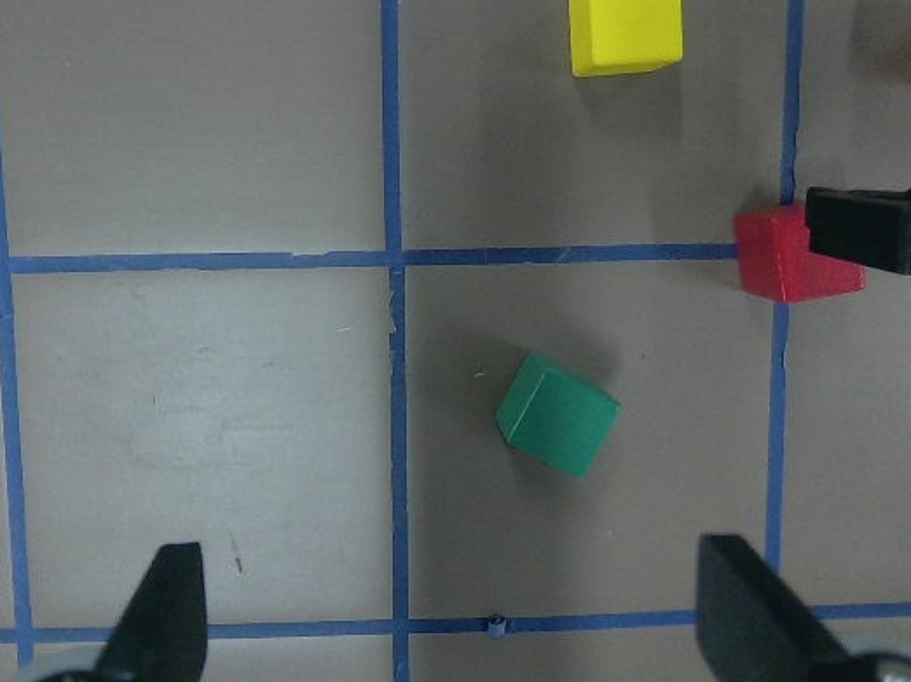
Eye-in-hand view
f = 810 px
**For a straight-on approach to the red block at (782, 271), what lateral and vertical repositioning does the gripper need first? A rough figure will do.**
Correction is 21 cm to the right and 2 cm up.

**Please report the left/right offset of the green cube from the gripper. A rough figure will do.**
Maybe 8 cm to the right.

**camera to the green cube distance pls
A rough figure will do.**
Close to 46 cm.

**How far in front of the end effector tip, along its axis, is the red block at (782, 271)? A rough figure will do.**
The red block at (782, 271) is 30 cm ahead.

